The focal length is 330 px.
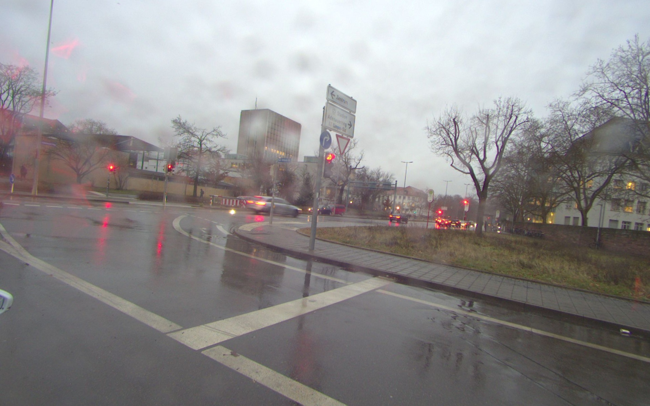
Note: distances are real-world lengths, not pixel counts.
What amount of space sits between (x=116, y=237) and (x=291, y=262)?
5043mm

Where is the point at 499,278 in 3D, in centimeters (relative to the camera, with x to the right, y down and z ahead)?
(496, 184, 955)

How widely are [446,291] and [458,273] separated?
201 cm

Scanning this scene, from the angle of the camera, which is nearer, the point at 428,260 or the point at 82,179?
the point at 428,260

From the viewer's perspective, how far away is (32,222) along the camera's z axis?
414 inches

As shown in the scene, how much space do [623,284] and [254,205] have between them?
21654 millimetres

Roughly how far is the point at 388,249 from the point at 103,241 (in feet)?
29.1

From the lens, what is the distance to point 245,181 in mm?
77324

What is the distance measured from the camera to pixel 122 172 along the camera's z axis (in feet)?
156

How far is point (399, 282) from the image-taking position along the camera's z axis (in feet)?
27.6

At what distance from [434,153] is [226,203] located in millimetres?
18437

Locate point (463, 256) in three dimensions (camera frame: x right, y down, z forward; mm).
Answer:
(4881, 1542, 11919)

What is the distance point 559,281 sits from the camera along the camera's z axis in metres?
9.64

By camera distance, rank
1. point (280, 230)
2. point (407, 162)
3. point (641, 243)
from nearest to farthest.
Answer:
point (280, 230), point (641, 243), point (407, 162)

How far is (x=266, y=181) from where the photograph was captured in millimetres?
69483

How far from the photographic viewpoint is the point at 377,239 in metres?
14.2

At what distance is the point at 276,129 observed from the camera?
36.4 feet

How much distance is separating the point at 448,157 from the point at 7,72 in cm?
2482

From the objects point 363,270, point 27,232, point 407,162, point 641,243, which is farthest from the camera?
point 407,162

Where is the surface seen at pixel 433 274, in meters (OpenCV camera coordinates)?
(2.95, 1.66, 9.17)

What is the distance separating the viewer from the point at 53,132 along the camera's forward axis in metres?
10.7

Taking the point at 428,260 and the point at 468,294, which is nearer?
the point at 468,294

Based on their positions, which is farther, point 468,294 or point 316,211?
point 316,211
